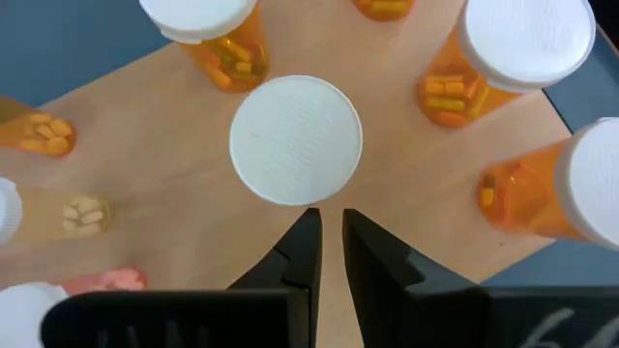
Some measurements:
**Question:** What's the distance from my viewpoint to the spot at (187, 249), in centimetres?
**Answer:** 16.3

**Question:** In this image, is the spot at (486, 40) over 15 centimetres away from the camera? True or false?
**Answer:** False.

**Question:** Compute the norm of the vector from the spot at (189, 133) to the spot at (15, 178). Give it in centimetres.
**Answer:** 9.8

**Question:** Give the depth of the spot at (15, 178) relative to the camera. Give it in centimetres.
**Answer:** 17.1

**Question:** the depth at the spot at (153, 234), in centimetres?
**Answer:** 16.5

